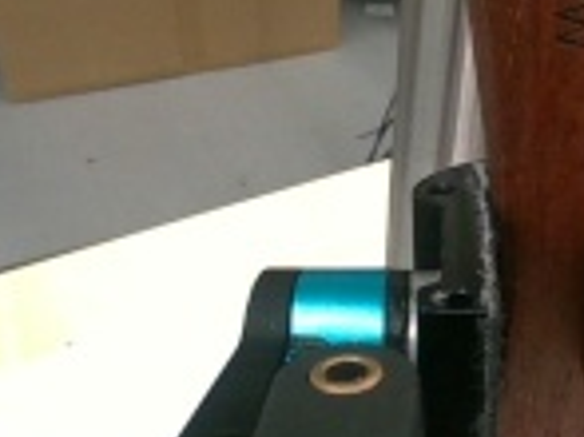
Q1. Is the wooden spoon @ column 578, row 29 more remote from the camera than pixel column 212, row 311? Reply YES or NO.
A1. NO

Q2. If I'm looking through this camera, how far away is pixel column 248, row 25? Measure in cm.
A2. 195.2 centimetres or so.

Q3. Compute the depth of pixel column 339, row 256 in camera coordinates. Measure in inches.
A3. Somewhere near 22.6 inches.

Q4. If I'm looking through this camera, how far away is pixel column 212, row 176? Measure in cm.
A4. It's roughly 168.5 centimetres from the lens.

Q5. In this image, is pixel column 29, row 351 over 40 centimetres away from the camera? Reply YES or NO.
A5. YES

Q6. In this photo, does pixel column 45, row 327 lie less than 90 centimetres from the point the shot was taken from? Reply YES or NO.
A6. YES

